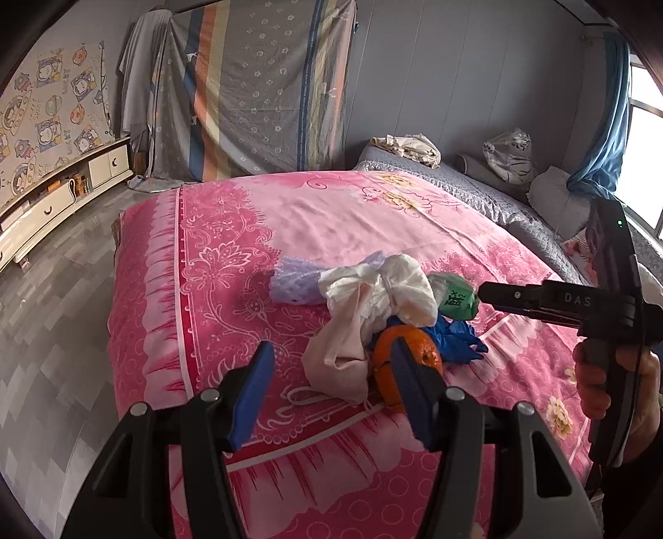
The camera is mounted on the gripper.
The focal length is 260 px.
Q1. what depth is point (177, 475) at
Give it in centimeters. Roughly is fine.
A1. About 10 centimeters.

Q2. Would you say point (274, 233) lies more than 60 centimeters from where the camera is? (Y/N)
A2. N.

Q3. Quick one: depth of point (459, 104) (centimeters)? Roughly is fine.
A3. About 158 centimeters.

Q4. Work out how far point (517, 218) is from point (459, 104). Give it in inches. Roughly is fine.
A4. About 47 inches.

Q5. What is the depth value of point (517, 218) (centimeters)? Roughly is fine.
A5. About 120 centimeters.

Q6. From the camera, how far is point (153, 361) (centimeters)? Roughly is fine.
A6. About 16 centimeters.

